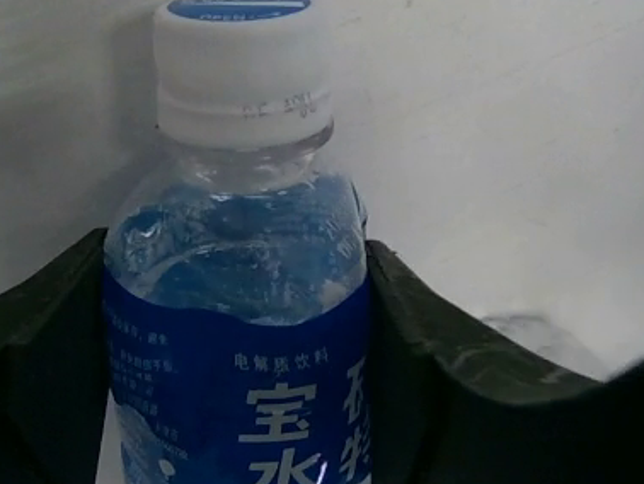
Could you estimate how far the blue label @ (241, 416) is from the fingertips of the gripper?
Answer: Around 44 mm.
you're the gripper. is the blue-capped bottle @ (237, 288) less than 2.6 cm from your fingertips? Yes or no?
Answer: No.
